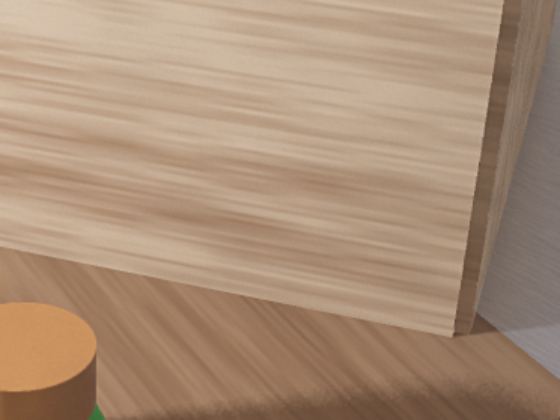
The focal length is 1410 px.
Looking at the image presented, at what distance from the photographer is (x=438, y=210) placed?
0.45m

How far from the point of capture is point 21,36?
463 mm

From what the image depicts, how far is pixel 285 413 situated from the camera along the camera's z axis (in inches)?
16.99

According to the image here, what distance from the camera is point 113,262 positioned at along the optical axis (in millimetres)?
496

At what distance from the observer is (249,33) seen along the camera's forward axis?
44.2cm

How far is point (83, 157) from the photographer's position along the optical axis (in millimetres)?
478

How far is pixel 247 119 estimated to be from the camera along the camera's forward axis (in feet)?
1.50

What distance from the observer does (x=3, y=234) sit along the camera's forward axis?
502 mm

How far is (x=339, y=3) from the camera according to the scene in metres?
0.43
